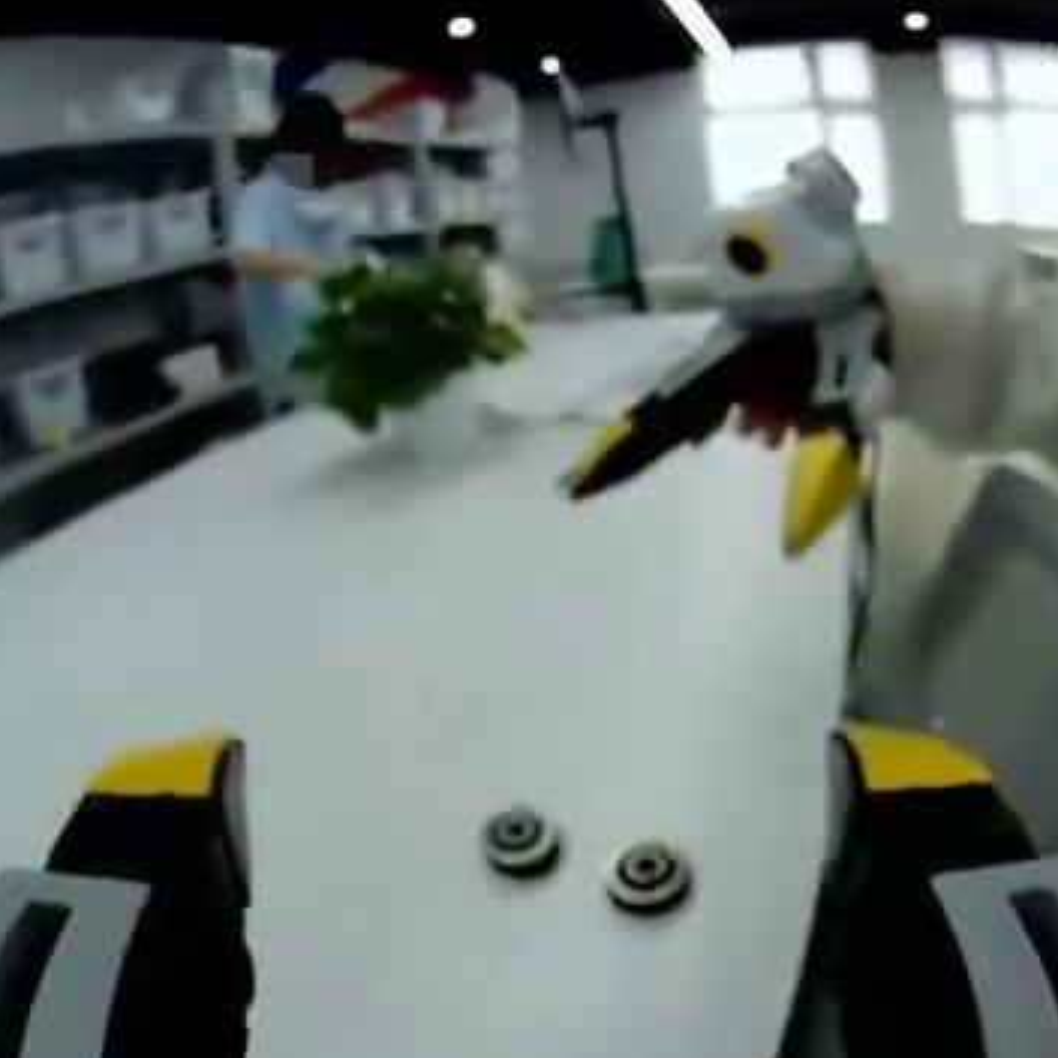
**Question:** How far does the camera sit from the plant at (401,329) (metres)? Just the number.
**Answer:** 0.880

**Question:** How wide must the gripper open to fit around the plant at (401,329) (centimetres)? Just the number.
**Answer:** 29.3

